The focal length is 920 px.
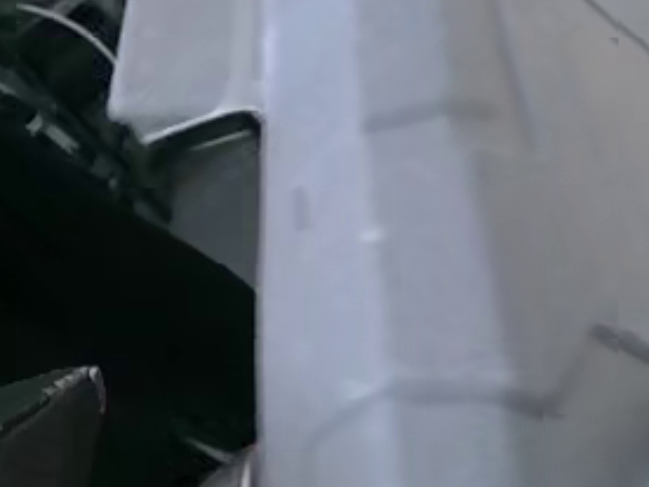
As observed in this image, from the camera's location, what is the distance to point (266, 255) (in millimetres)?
108

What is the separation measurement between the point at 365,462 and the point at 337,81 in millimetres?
50

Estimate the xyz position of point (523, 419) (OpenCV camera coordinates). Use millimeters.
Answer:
(18, 16, 81)

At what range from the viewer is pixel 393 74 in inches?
4.33

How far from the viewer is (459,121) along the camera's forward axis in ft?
0.34

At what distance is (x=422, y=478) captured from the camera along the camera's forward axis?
78 mm

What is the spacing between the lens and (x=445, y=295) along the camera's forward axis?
89 mm

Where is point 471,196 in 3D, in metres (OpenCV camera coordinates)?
(0.015, -0.005, 0.097)

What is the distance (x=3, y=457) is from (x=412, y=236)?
44 millimetres

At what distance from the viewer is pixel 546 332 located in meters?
0.09

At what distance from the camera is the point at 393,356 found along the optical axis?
8.5 cm

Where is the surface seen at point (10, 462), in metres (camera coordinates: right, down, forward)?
(-0.026, 0.018, 0.075)

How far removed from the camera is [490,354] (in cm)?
8.4

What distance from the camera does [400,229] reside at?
9.5cm
